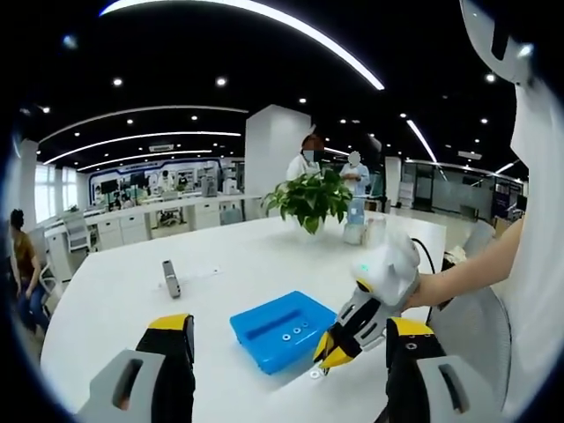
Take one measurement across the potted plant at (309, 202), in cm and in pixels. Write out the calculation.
Physical size ≈ 31.6 cm
Edges: (281, 216), (345, 186)
Size in pixels = √((345 − 281)² + (216 − 186)²) = 71 px
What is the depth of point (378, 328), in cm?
18.8
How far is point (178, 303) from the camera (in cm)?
38.2
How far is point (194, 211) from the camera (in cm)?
236.6
